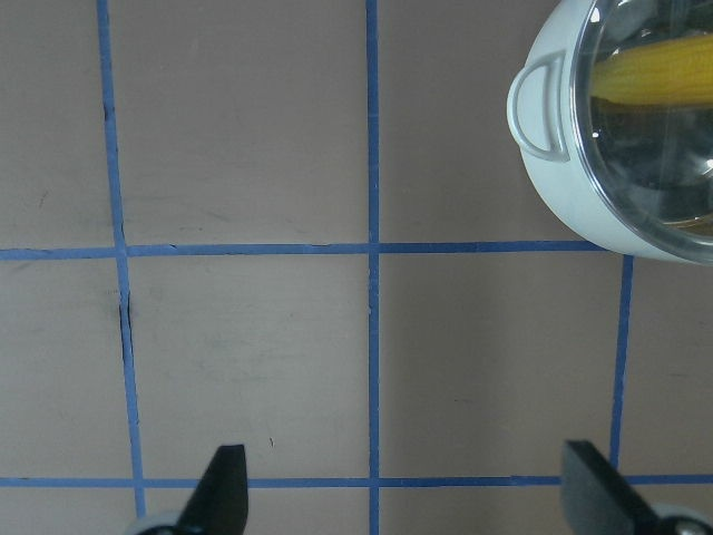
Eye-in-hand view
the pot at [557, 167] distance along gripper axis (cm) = 22.8
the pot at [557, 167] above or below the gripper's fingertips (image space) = above
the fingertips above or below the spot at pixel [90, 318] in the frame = below
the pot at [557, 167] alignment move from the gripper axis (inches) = right by 5.2, up by 4.3
